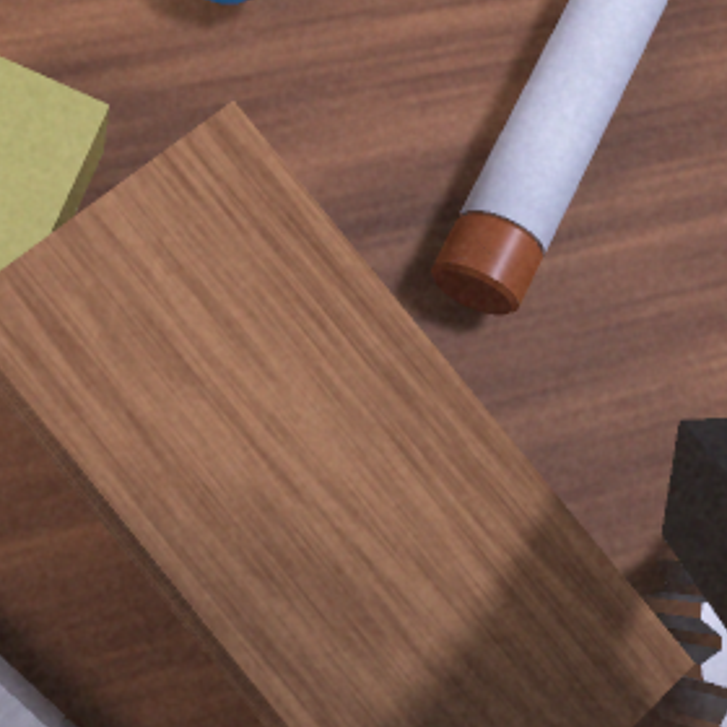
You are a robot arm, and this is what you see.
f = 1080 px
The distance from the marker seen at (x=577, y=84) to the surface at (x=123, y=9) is 8.7 centimetres.
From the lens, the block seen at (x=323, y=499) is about 13.9 centimetres away.
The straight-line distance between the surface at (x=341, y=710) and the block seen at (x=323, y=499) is 2.6 centimetres.
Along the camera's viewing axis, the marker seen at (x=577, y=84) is 20.5 centimetres out.
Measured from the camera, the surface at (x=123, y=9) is 20.1 centimetres away.
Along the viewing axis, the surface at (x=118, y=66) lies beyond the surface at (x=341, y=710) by 6.3 centimetres.
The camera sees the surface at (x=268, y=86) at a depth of 20.7 centimetres.
